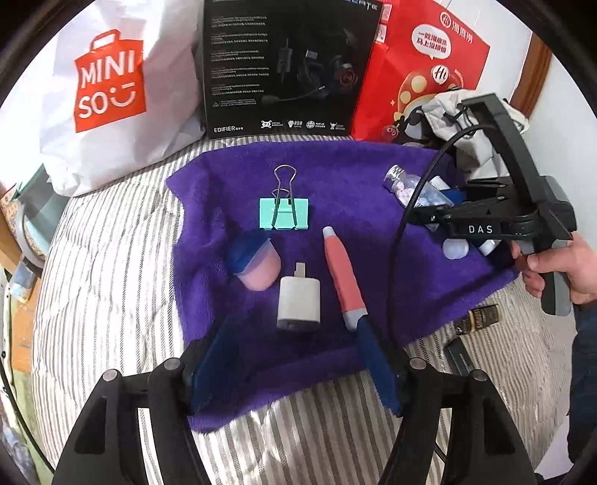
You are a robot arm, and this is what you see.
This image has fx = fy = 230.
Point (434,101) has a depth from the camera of 22 centimetres.
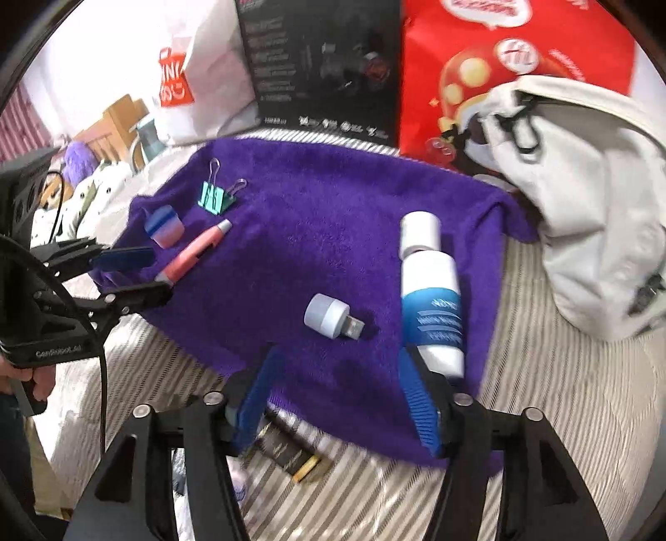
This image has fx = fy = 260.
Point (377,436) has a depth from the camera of 10 centimetres.
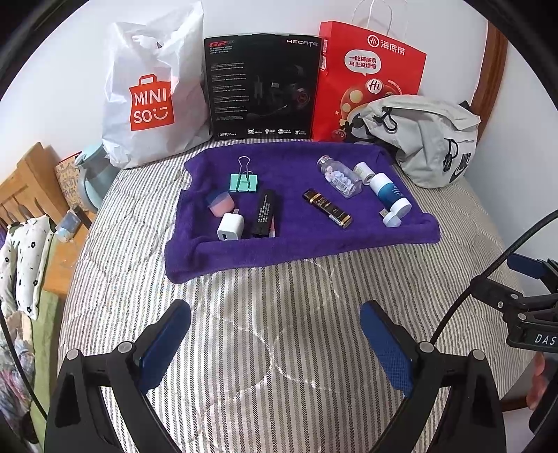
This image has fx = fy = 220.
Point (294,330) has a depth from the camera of 21 centimetres.
